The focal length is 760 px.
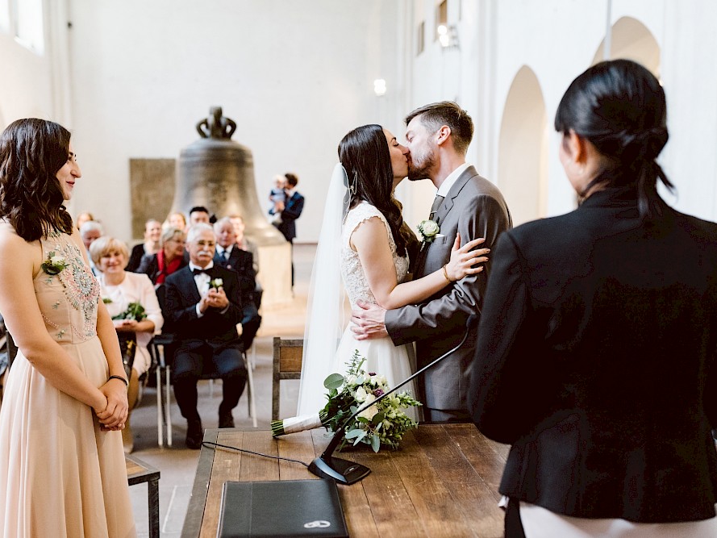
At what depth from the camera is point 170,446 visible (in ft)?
17.1

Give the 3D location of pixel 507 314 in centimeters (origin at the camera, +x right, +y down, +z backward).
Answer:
(24, 7, -121)

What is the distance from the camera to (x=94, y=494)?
2380 millimetres

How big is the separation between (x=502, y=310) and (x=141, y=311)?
14.6 ft

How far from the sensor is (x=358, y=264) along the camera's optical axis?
2828mm

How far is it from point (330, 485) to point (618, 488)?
0.92 metres

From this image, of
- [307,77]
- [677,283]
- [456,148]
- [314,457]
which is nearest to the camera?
[677,283]

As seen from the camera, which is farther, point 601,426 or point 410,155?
point 410,155

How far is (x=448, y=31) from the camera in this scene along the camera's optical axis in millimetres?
12759

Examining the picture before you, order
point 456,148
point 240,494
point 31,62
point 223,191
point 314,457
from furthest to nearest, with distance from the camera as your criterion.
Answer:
1. point 31,62
2. point 223,191
3. point 456,148
4. point 314,457
5. point 240,494

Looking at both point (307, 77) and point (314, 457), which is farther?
point (307, 77)

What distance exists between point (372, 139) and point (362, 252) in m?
0.40

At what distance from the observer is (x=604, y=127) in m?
1.18

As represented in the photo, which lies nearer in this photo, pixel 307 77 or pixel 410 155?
pixel 410 155

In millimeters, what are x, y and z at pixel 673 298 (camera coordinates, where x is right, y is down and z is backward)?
(494, 45, -1194)

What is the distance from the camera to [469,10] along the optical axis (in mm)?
12040

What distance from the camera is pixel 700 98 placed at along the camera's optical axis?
5677mm

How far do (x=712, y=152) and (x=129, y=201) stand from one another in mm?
15018

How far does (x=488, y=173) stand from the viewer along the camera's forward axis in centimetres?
1127

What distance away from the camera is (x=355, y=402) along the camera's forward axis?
229cm

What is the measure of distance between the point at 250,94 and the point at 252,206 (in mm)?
7546

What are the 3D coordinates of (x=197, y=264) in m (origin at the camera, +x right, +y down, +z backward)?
(-1.21, -0.03, -5.71)

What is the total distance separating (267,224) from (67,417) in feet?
30.8
